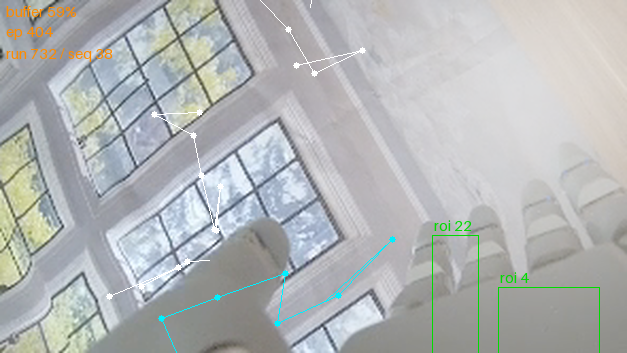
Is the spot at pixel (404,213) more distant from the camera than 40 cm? Yes.
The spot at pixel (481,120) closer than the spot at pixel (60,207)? Yes.
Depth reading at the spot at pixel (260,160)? It's 61.4 cm away.
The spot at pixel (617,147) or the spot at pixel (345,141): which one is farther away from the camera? I think the spot at pixel (345,141).
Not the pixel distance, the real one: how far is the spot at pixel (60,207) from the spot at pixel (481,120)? Around 57.6 cm.
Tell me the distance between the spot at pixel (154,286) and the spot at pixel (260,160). Estimated: 20.2 cm.
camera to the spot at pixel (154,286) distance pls 65.6 cm from the camera.
